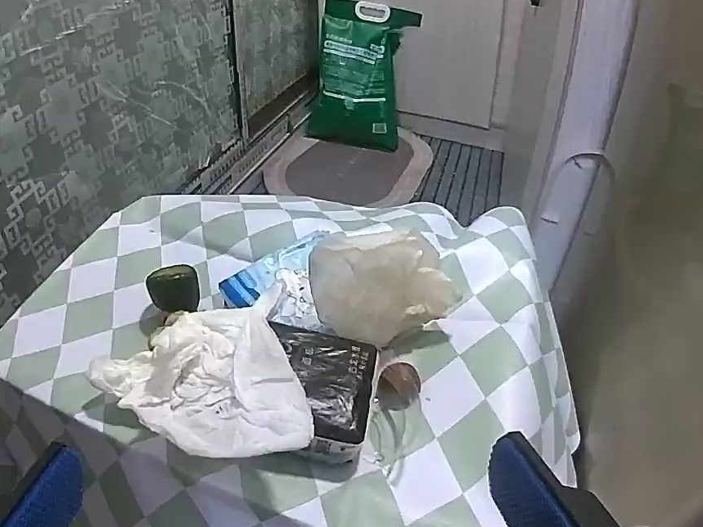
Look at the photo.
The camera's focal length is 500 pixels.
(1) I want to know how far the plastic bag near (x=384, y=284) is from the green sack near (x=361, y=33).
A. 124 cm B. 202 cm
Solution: A.
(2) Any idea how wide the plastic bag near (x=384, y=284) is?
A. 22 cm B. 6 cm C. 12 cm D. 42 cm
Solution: B.
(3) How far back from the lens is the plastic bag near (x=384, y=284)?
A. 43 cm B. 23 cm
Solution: B.
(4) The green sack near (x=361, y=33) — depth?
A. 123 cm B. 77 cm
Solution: A.
